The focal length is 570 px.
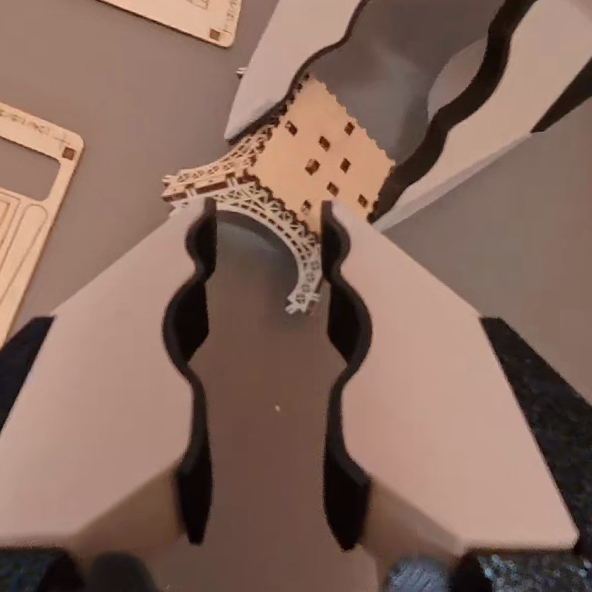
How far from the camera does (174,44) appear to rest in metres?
0.218

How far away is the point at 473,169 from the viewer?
187 mm

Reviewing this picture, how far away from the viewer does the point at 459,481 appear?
0.072 meters

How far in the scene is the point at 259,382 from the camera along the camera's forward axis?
0.217 metres

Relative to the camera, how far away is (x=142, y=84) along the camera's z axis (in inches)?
8.29

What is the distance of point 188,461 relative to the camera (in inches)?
2.85
